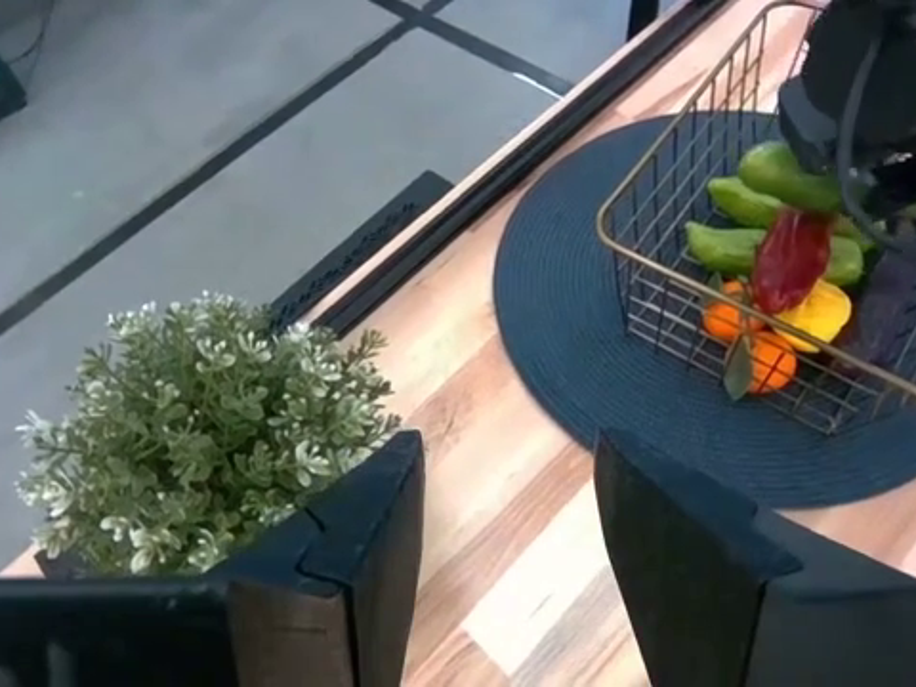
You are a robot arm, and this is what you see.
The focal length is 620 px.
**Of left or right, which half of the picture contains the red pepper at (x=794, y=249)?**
right

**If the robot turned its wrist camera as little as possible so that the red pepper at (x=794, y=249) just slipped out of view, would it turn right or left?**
left

